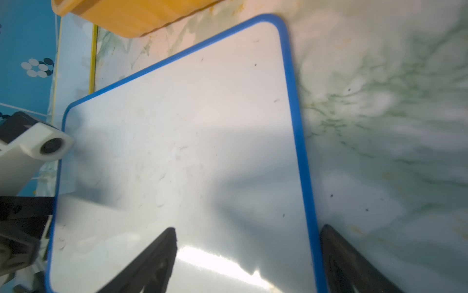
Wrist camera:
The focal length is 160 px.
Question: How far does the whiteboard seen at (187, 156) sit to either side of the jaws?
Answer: 4.8 cm left.

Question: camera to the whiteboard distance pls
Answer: 14.5 cm.

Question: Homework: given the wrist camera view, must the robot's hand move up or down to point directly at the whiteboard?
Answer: Up.

